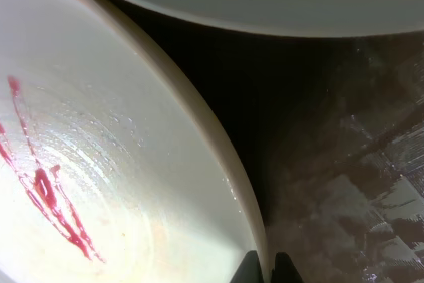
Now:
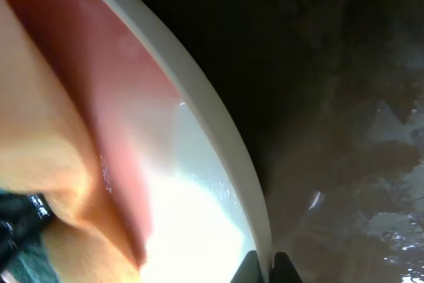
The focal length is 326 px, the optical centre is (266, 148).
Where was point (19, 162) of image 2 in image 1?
out of view
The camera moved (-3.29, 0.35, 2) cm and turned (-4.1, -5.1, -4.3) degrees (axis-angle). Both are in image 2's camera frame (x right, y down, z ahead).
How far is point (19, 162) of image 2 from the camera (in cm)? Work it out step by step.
Match in image 1: out of view, so can't triangulate
Estimated depth ≈ 10.5 cm
